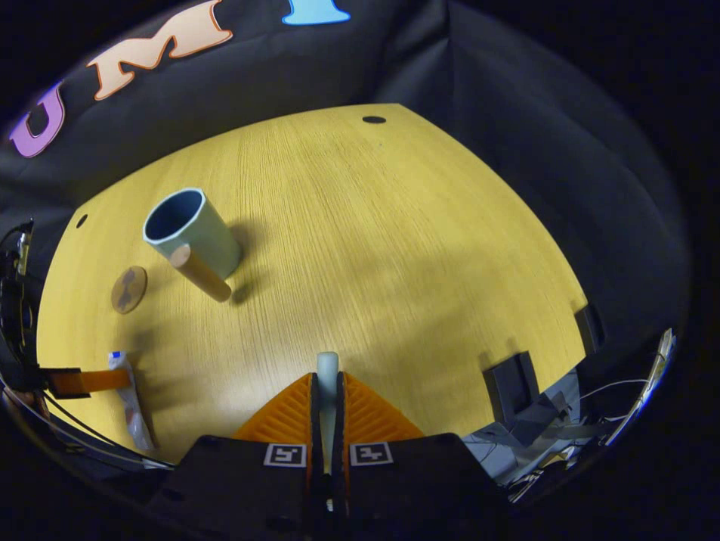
1. Is the toothbrush at x=327, y=369 more in the foreground than pixel x=142, y=175?
Yep.
2. Is pixel x=267, y=96 more in the foreground than pixel x=455, y=222?
Nope.
3. Is pixel x=279, y=119 more in the foreground than pixel x=400, y=304?
Nope.
4. Is pixel x=397, y=176 more in the foreground than pixel x=357, y=110?
Yep.
5. Measure how far pixel x=279, y=119 and the toothbrush at x=327, y=369 are from each other.
About 62.8 cm.
